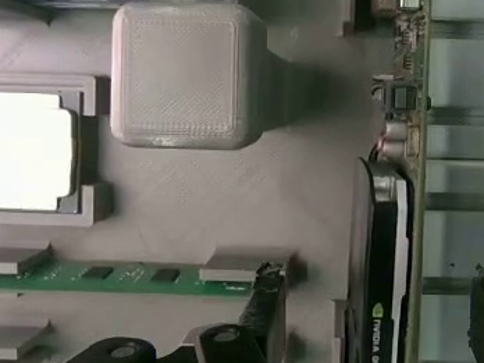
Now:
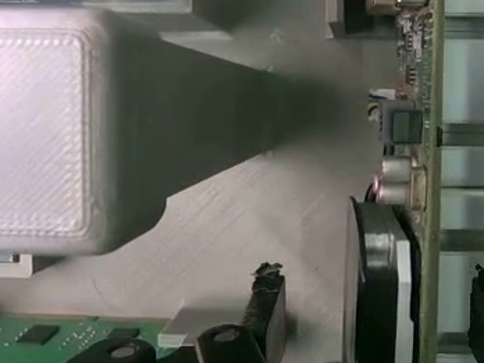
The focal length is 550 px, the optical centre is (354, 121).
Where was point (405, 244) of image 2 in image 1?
[402, 182]
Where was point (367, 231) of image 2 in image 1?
[374, 175]
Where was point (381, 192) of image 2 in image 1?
[384, 148]
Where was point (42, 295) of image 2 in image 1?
[97, 244]
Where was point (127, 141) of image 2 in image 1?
[254, 82]
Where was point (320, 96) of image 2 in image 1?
[330, 82]
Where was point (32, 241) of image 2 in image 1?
[203, 136]
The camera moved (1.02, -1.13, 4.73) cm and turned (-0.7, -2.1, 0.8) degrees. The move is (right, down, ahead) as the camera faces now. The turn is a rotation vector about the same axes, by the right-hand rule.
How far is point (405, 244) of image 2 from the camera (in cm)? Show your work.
In image 1: (402, 182)
Lens distortion: small
Without the rotation = (402, 182) rotated by (0.7, 2.1, -0.8) degrees = (423, 175)
Disparity in y = 175 - 244 = -69 px
Pixels from centre = 175 - 121 = 54 px
Depth = (focal length * move down - pixels from centre * move ahead) / disparity = (550 * (-1.13) - 54 * 4.73) / (-69) = (-621.5 - 255.42) / (-69) = -876.92 / (-69) = 12.7 cm
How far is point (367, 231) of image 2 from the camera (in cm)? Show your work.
In image 1: (374, 175)
Lens distortion: small
Without the rotation = (374, 175) rotated by (0.7, 2.1, -0.8) degrees = (395, 168)
Disparity in y = 168 - 231 = -63 px
Pixels from centre = 168 - 121 = 47 px
Depth = (focal length * move down - pixels from centre * move ahead) / disparity = (550 * (-1.13) - 47 * 4.73) / (-63) = (-621.5 - 222.31) / (-63) = -843.81 / (-63) = 13.4 cm
